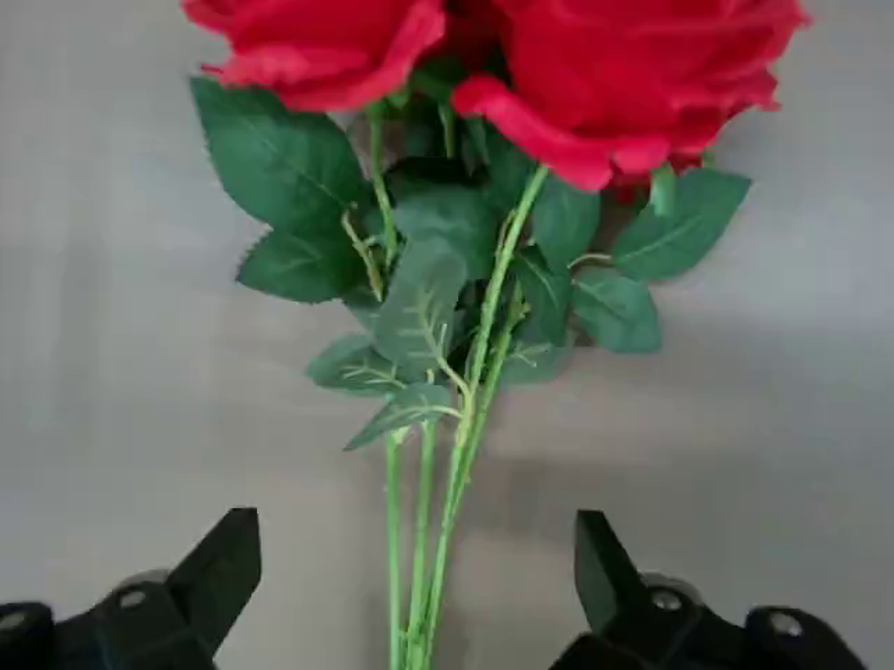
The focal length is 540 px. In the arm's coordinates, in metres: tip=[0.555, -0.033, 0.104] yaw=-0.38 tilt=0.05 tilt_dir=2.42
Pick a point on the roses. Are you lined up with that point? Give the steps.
Roses: at (488, 63)
Spot straight below the gripper: (446, 424)
Error right in the image ≈ 0.019 m
Error up in the image ≈ 0.129 m
Image right, in the arm's axes = (cos(yaw), sin(yaw)) = (cos(-0.38), sin(-0.38)) = (0.929, -0.371)
Image up, in the arm's axes = (-sin(yaw), cos(yaw)) = (0.371, 0.929)
Move = error right × image right + error up × image up = 0.019 × (0.929, -0.371) + 0.129 × (0.371, 0.929) = (0.066, 0.113) m
Target = tip + move = (0.555, -0.033) + (0.066, 0.113) = (0.621, 0.080) m
Length of the move = √(0.066² + 0.113²) = 0.131 m
Lined up (within 0.02 m)? 0.131 ≥ 0.02, so no
